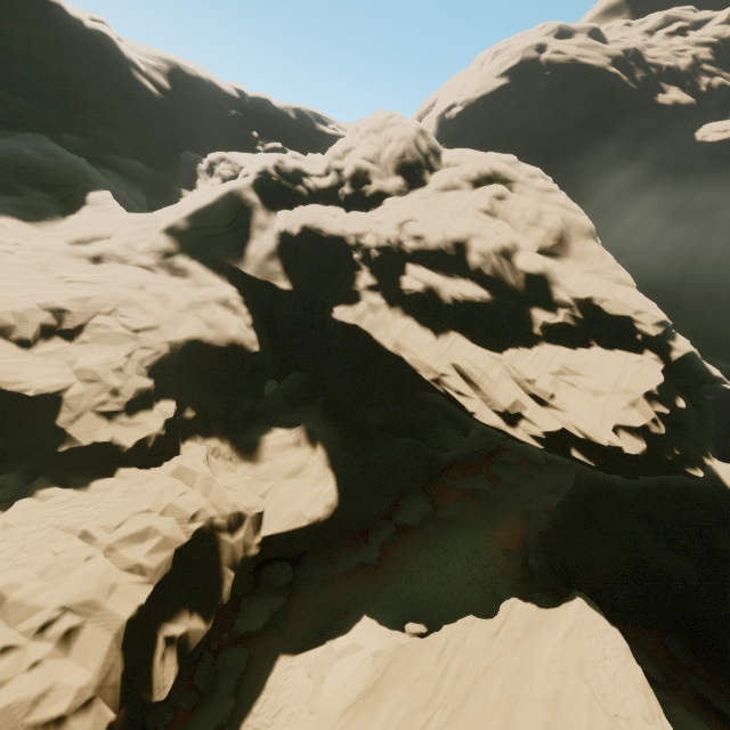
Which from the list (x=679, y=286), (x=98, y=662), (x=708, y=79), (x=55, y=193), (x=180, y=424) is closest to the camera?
(x=98, y=662)

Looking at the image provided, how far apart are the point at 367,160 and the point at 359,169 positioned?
116cm

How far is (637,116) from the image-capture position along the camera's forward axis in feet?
179

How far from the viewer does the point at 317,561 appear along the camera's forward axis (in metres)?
21.8

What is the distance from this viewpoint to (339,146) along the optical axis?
108ft

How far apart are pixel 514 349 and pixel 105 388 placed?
821 inches

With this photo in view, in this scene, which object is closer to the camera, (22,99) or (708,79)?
(22,99)

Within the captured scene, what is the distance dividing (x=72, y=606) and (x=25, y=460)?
7973 mm

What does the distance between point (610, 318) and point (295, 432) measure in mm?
19462

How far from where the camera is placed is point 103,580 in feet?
41.3

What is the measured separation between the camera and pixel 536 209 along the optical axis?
947 inches

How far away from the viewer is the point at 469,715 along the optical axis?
11914mm

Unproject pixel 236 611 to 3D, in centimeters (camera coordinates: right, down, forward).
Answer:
(-627, 1207, 1784)

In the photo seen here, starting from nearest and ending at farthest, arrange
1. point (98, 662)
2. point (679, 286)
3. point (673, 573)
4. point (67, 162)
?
point (98, 662) < point (673, 573) < point (67, 162) < point (679, 286)

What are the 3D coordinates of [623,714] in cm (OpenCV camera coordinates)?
(817, 1106, 1155)

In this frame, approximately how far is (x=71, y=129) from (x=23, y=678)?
43.7 m

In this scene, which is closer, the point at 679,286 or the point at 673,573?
the point at 673,573

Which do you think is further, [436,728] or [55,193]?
[55,193]

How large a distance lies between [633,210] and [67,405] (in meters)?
70.0

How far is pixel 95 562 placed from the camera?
41.9 ft

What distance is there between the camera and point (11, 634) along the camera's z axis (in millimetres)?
10758

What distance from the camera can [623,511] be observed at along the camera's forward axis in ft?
82.9

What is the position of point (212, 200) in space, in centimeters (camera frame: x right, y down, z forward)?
(-1184, -1282, 2839)
